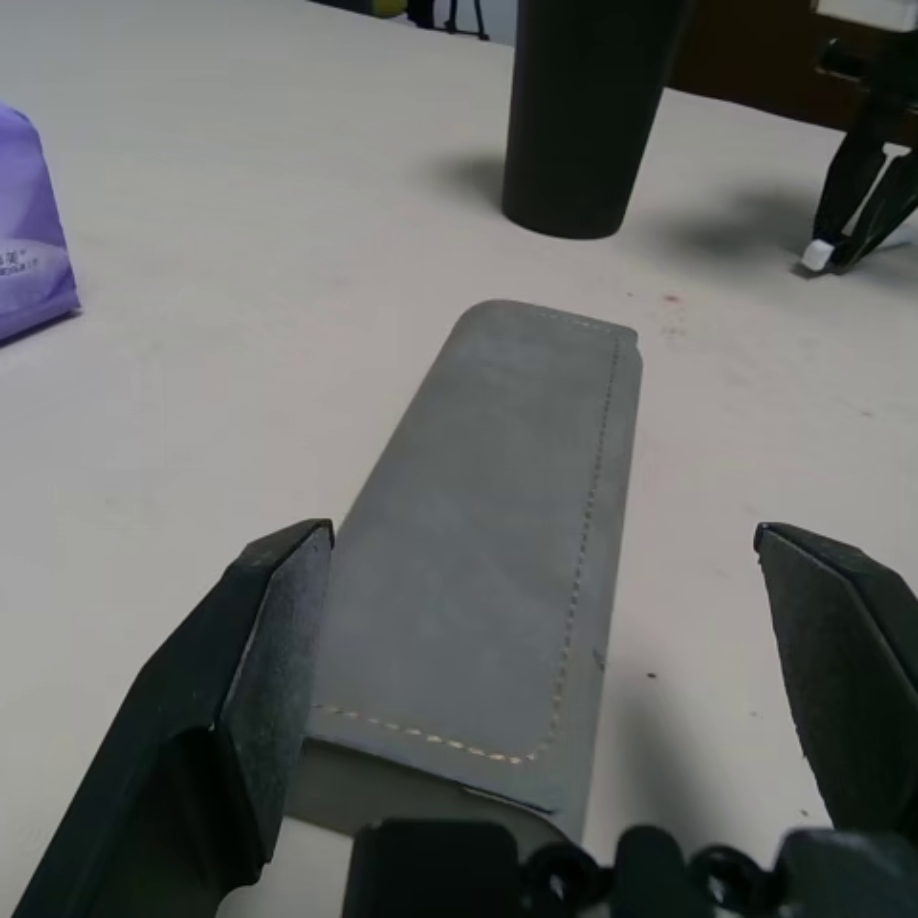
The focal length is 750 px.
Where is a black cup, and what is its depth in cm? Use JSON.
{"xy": [593, 58], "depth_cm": 29.6}
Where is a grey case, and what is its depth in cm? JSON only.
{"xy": [479, 544], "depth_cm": 14.8}
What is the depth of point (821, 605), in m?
0.098
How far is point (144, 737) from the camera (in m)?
0.072
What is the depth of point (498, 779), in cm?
11.2
